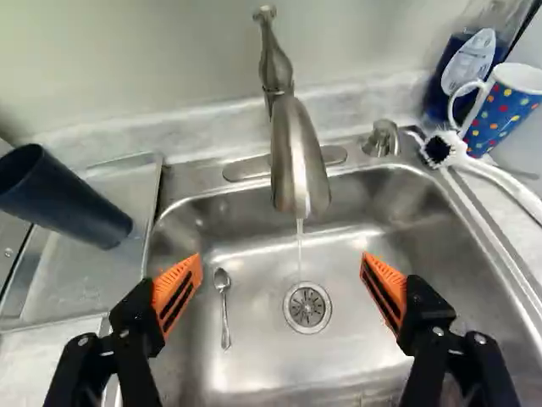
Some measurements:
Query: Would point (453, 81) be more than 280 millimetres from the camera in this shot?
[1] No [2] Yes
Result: 2
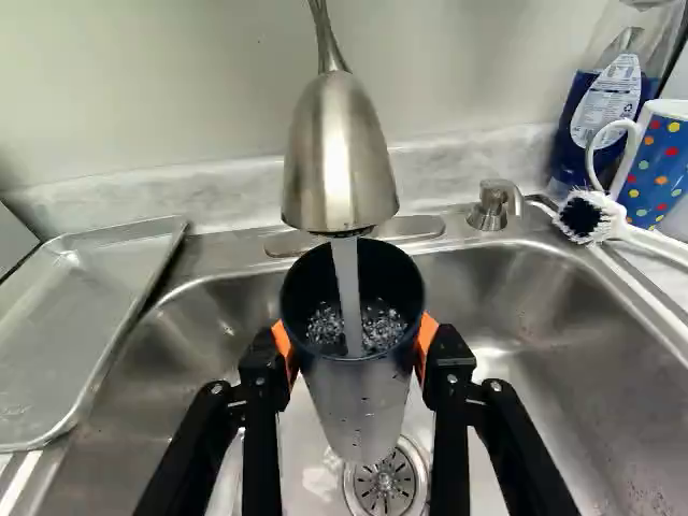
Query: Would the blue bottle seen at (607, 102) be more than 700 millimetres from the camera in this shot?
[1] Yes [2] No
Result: 2
